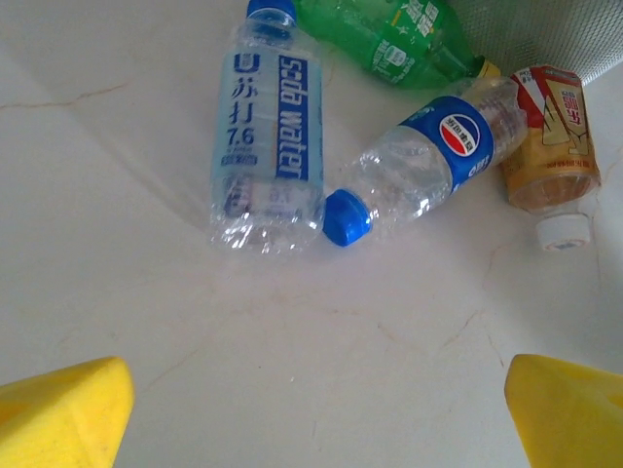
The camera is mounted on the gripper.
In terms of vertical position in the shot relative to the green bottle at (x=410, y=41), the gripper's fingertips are further down.
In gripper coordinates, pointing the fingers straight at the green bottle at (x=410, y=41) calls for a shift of 6.2 centimeters right and 7.7 centimeters up.
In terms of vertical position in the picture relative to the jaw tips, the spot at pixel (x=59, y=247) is further up.
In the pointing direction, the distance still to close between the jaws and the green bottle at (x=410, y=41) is 21.4 centimeters.
